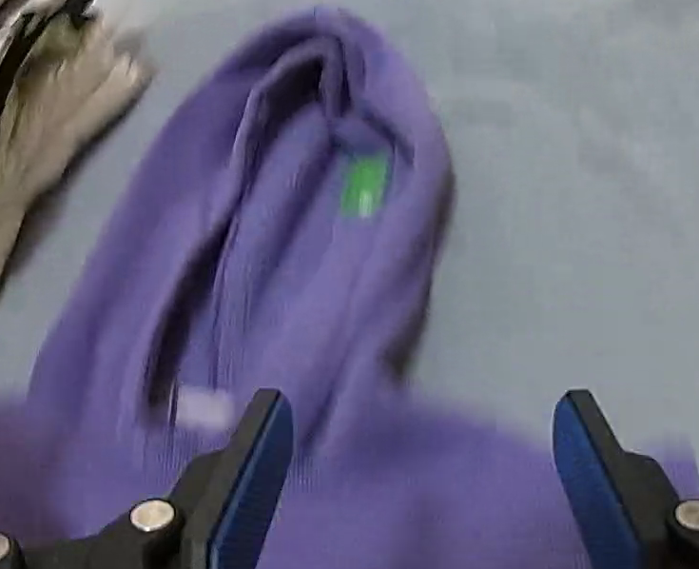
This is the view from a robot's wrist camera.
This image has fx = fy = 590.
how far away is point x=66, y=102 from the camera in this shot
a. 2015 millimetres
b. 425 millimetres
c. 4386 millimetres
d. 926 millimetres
b

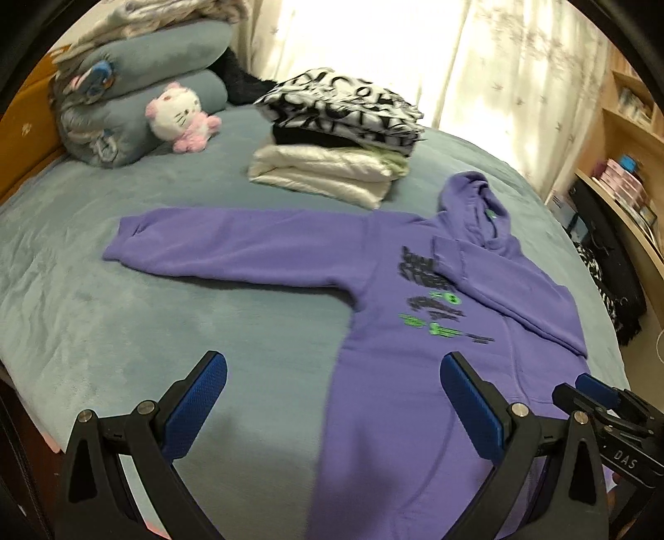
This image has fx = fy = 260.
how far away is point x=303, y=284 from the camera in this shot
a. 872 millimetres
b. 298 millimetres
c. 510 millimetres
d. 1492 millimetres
b

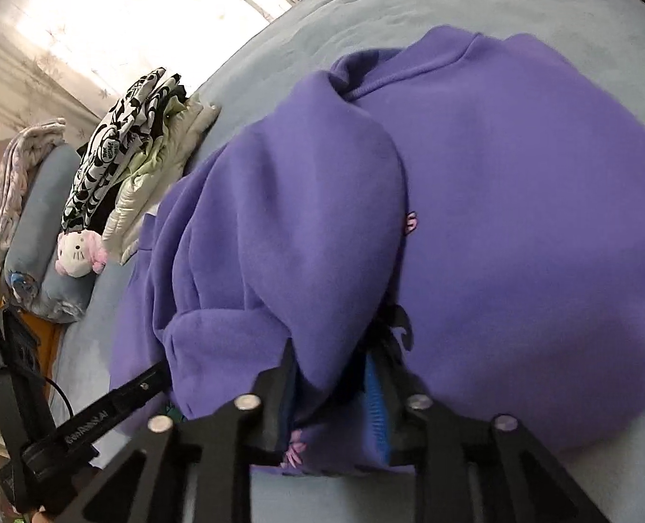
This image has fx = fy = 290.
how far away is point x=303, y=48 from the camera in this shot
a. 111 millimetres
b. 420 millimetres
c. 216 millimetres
b

